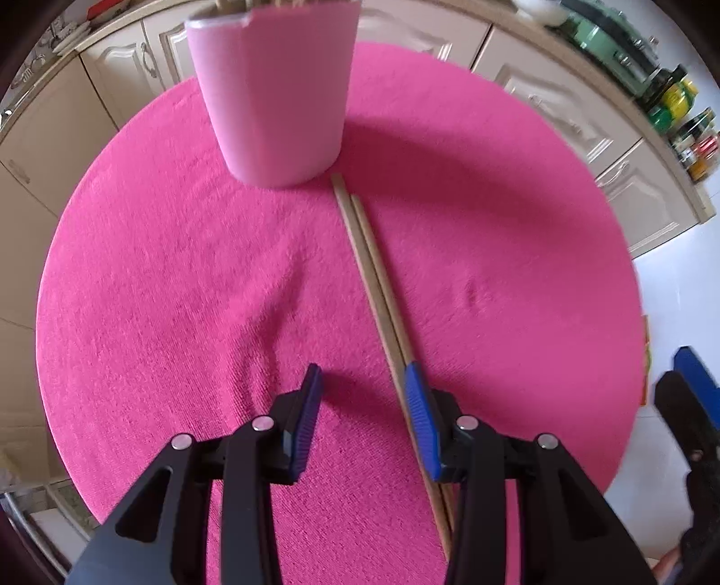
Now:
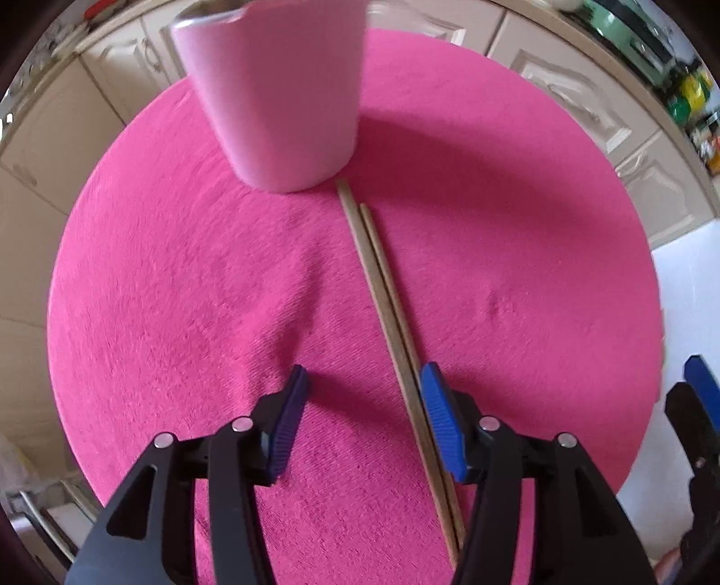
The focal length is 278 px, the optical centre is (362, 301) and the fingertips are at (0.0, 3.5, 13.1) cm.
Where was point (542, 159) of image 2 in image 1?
[523, 165]
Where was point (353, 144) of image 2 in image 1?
[339, 146]
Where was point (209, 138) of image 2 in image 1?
[204, 138]
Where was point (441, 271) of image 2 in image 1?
[421, 260]
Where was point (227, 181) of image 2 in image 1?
[220, 177]
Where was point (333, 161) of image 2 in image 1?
[321, 161]
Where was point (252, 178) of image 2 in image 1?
[244, 175]
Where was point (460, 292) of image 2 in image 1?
[440, 279]
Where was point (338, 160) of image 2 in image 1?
[325, 160]
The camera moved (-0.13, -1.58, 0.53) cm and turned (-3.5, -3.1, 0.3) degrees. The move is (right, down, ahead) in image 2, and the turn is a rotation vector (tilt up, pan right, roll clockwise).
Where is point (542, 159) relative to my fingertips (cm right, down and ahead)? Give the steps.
Match in image 1: (523, 165)
Lens distortion: too large to triangulate
Estimated depth ≈ 17.0 cm
Right of the camera ≈ 14.9 cm
Down from the camera ≈ -11.7 cm
From the fingertips = (right, down, depth) - fingertips = (14.9, -11.7, 17.0) - (0.0, 3.5, 13.1) = (14.9, -15.2, 3.9) cm
Between the fingers? no
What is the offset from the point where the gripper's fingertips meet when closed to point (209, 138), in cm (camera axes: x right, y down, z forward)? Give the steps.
Match in image 1: (204, 138)
Lens distortion: too large to triangulate
Estimated depth ≈ 15.1 cm
Right of the camera ≈ -11.0 cm
Down from the camera ≈ -11.7 cm
From the fingertips = (right, down, depth) - fingertips = (-11.0, -11.7, 15.1) - (0.0, 3.5, 13.1) = (-11.0, -15.2, 2.0) cm
Between the fingers? no
